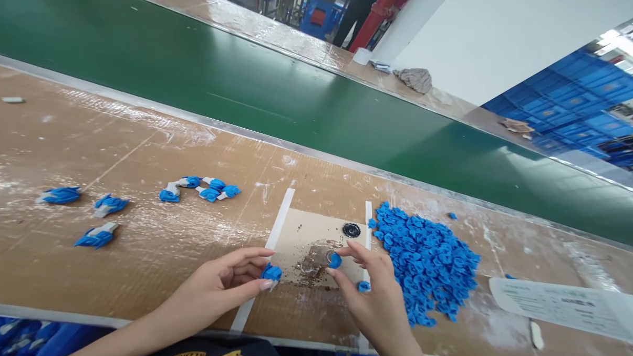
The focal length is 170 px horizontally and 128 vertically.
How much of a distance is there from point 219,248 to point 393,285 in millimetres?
233

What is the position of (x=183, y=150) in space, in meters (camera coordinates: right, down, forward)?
(-0.249, -0.068, 0.287)

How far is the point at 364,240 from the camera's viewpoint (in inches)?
12.63

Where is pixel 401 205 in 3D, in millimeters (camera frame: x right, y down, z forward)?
(197, 86, 422)

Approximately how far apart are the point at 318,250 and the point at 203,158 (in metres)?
0.30

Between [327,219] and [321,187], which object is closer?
[327,219]

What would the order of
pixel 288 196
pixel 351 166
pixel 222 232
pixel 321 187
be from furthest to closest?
pixel 351 166
pixel 321 187
pixel 288 196
pixel 222 232

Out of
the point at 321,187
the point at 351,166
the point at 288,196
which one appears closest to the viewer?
the point at 288,196

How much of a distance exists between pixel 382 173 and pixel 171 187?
17.93 inches

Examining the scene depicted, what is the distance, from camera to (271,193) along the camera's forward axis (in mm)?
308

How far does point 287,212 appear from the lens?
0.30m

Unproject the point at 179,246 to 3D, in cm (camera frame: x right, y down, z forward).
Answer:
(-19.4, 12.7, 20.9)

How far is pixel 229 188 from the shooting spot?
10.30 inches

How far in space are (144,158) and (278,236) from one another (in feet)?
0.95

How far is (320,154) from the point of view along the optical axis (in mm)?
419

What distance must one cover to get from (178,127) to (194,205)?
0.22 meters

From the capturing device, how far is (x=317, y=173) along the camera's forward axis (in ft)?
1.23

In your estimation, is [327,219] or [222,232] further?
[327,219]

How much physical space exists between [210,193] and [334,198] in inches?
9.19

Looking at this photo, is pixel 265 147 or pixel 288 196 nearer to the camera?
pixel 288 196

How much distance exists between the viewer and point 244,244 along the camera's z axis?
0.24m

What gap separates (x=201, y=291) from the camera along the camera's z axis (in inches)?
5.67

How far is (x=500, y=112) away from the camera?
58.60 inches
